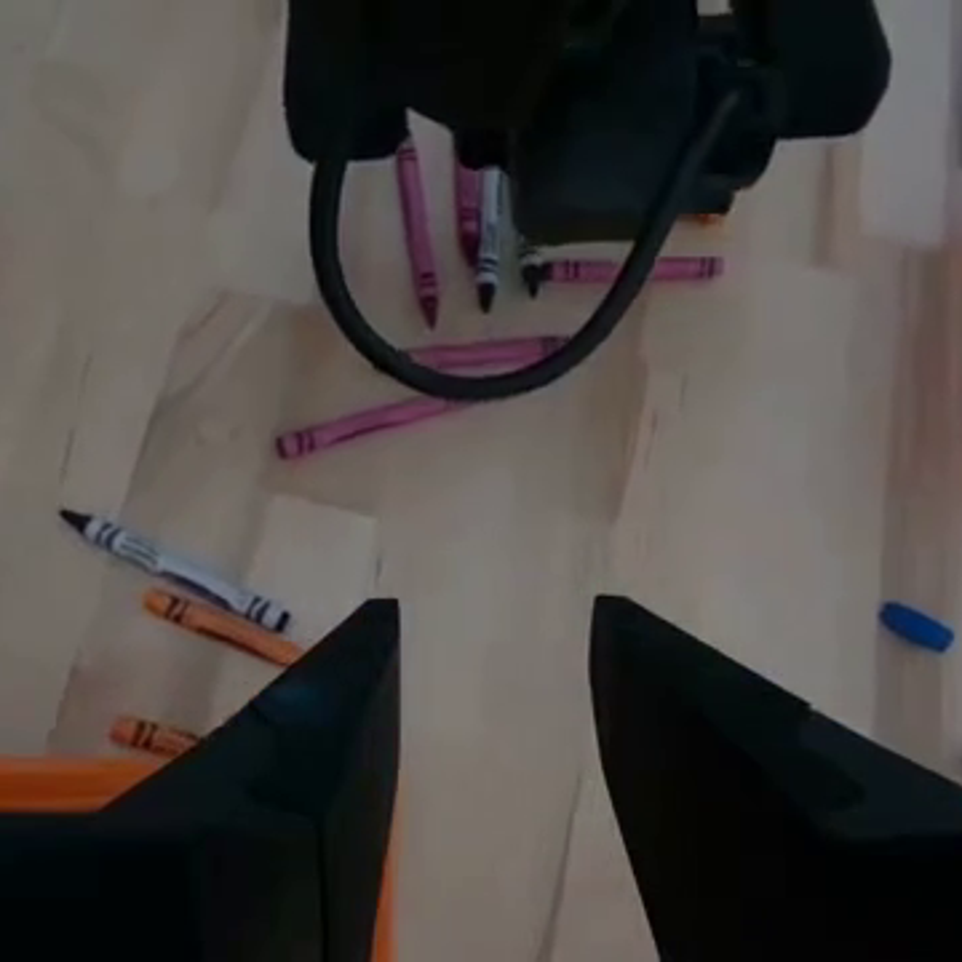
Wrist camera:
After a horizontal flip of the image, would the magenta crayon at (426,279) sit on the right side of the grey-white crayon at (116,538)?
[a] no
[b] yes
a
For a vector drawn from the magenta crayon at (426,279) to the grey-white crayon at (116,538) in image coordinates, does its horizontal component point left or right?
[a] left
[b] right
a
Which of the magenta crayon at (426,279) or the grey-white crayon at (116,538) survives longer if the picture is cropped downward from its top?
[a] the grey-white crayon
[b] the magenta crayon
a
